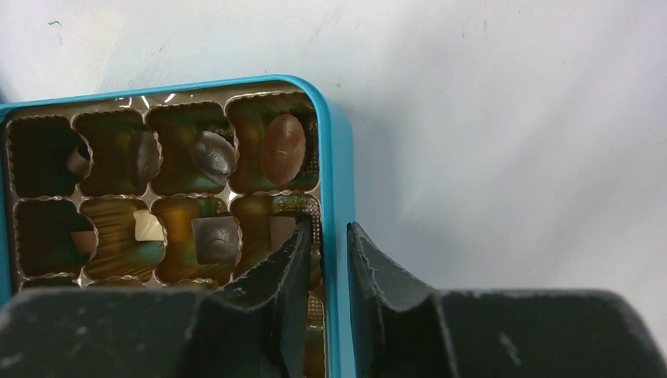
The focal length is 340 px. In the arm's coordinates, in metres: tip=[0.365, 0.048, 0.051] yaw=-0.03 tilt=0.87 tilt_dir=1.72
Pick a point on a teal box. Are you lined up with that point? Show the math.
Teal box: pixel (332, 183)
Where the gripper would land, going straight down: (328, 228)
Offset right in the image ≈ 0.003 m
Offset up in the image ≈ 0.020 m
Image right, in the arm's axes = (cos(yaw), sin(yaw)) = (cos(-0.03), sin(-0.03)) = (1.000, -0.030)
Image up, in the arm's axes = (-sin(yaw), cos(yaw)) = (0.030, 1.000)
Move = offset right · image right + offset up · image up = 0.003 · (1.000, -0.030) + 0.020 · (0.030, 1.000) = (0.004, 0.020) m
Goal = tip + move = (0.365, 0.048) + (0.004, 0.020) = (0.369, 0.068) m
Distance to move = √(0.004² + 0.020²) = 0.02040 m
Lined up (within 0.02 m)? 0.02040 ≥ 0.02, so no
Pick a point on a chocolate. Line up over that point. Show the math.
Chocolate: pixel (283, 143)
Where the gripper would land, going straight down: (328, 228)
Offset right in the image ≈ -0.025 m
Offset up in the image ≈ 0.038 m
Image right, in the arm's axes = (cos(yaw), sin(yaw)) = (cos(-0.03), sin(-0.03)) = (1.000, -0.030)
Image up, in the arm's axes = (-sin(yaw), cos(yaw)) = (0.030, 1.000)
Move = offset right · image right + offset up · image up = -0.025 · (1.000, -0.030) + 0.038 · (0.030, 1.000) = (-0.024, 0.039) m
Goal = tip + move = (0.365, 0.048) + (-0.024, 0.039) = (0.341, 0.087) m
Distance to move = √((-0.024)² + 0.039²) = 0.046 m
Already lined up (within 0.02 m)? 0.046 ≥ 0.02, so no
